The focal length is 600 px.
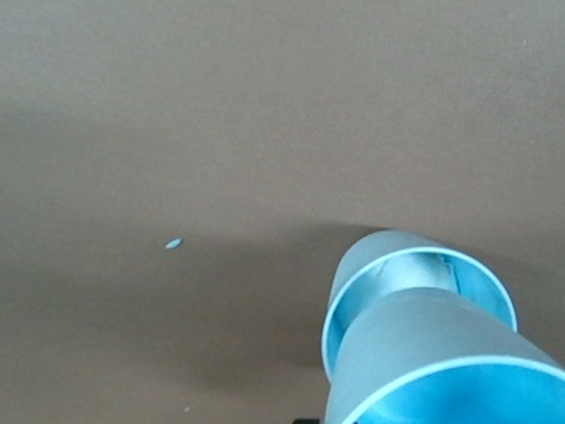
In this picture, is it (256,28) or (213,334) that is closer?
(256,28)

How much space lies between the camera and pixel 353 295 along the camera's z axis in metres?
0.289

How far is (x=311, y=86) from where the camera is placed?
0.947ft

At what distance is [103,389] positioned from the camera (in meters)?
0.317

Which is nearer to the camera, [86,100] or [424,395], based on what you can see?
[424,395]

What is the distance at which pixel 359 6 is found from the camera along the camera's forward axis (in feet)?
0.925

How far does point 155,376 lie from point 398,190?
0.513 feet

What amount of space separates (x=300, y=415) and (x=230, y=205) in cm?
11.8

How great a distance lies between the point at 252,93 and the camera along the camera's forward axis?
0.952 feet

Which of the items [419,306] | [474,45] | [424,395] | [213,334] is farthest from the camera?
[213,334]

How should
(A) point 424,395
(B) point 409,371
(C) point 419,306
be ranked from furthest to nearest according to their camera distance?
(A) point 424,395 → (C) point 419,306 → (B) point 409,371

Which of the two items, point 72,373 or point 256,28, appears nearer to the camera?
point 256,28

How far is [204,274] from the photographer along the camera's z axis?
12.03 inches

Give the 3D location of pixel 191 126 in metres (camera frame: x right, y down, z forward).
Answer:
(-0.042, -0.040, 0.294)

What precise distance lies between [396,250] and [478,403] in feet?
0.269

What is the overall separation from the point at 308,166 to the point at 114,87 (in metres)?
0.096

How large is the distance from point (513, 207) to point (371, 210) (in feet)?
0.238

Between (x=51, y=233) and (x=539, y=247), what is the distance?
0.243 metres

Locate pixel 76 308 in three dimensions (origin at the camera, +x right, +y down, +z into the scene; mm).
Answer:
(-101, 48, 310)

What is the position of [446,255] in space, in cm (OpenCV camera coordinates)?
(8.3, 2.2, 29.8)

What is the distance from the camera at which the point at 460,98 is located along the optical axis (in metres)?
0.287

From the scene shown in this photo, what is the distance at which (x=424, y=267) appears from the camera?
297mm

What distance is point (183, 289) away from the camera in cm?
30.7
